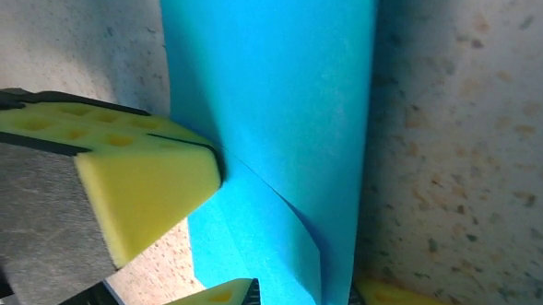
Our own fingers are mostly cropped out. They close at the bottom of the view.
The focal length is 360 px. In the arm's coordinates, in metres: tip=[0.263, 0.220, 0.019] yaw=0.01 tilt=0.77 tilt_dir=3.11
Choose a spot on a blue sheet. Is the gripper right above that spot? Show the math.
Blue sheet: pixel (269, 17)
Spot straight below the gripper: (325, 277)
Offset right in the picture ≈ -0.017 m
Offset up in the picture ≈ 0.065 m
Picture right, in the arm's axes = (cos(yaw), sin(yaw)) = (cos(0.01), sin(0.01)) = (1.000, 0.010)
Picture up, in the arm's axes = (-sin(yaw), cos(yaw)) = (-0.010, 1.000)
Move = offset right * picture right + offset up * picture up = -0.017 * (1.000, 0.010) + 0.065 * (-0.010, 1.000) = (-0.018, 0.065) m
Goal = tip + move = (0.263, 0.220) + (-0.018, 0.065) = (0.245, 0.285) m
Distance to move = sqrt((-0.018)^2 + 0.065^2) = 0.067 m
Lined up (within 0.02 m)? 0.067 >= 0.02, so no
